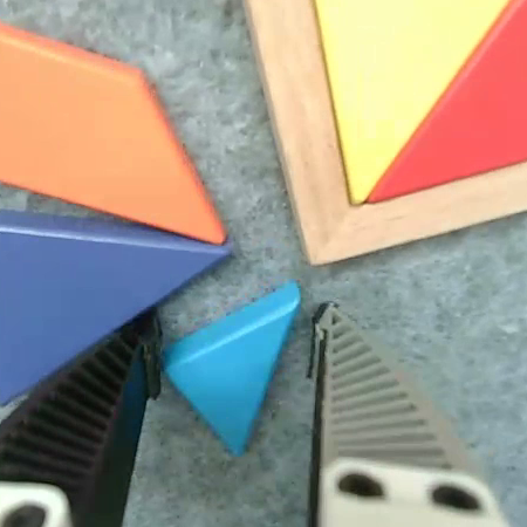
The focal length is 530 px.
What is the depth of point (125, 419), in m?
0.101
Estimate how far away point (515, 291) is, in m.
0.116
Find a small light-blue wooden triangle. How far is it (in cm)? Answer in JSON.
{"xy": [226, 374], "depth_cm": 11.6}
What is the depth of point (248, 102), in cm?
9.8
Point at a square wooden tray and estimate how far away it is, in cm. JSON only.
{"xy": [287, 157], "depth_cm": 9.4}
